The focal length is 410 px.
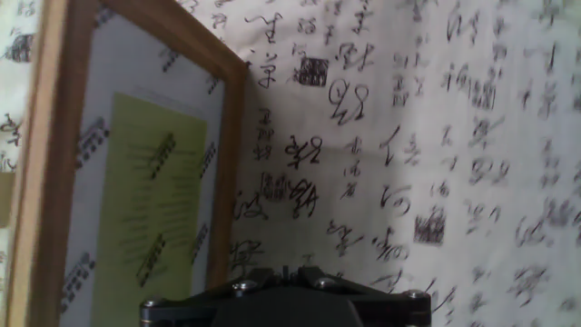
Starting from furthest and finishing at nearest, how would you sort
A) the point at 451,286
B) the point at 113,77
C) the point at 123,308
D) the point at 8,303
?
the point at 451,286 → the point at 123,308 → the point at 113,77 → the point at 8,303

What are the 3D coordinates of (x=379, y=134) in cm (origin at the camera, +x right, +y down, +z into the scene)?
(9.2, -2.7, 44.2)

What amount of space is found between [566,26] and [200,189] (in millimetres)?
426

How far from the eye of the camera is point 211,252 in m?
0.412

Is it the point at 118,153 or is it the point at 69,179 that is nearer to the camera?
the point at 69,179

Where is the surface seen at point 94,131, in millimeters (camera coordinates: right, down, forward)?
(-113, -16, 234)

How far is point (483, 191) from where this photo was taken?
1.443 ft

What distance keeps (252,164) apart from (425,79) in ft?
0.681

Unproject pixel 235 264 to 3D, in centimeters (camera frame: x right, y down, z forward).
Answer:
(-6.1, 11.2, 43.5)

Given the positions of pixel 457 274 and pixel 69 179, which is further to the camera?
pixel 457 274

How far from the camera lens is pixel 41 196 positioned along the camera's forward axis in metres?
0.196

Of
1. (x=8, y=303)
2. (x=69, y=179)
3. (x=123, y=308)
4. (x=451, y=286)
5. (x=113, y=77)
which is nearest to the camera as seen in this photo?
(x=8, y=303)

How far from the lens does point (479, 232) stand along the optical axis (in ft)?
1.441

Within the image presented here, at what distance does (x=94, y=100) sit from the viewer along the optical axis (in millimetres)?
232

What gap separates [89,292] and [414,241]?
31.8 cm

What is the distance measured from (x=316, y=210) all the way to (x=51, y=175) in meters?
0.282

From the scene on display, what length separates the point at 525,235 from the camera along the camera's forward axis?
0.439 metres

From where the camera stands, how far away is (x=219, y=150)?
1.357 feet

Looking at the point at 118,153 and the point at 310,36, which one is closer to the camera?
the point at 118,153

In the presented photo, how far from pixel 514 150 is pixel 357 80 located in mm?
184

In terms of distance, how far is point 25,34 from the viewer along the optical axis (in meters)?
0.441

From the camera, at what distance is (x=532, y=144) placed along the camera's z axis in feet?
1.448

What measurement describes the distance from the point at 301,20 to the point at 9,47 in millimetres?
316
